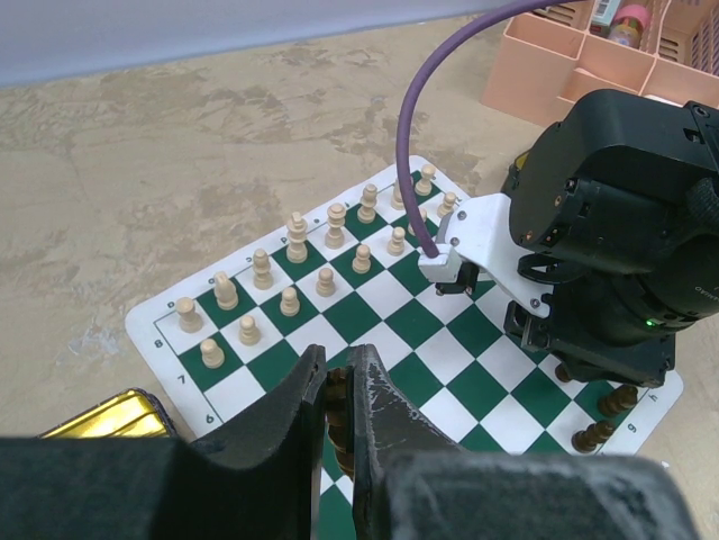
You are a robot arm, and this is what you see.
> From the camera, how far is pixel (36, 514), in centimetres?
Approximately 3.1 cm
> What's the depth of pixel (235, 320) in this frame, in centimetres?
Approximately 39.3 cm
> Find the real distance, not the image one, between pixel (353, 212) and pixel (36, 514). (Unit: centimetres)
Approximately 44.3 cm
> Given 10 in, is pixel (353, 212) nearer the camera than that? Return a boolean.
False
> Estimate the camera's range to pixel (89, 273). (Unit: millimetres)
Approximately 406 mm
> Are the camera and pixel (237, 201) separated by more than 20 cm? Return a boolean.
True
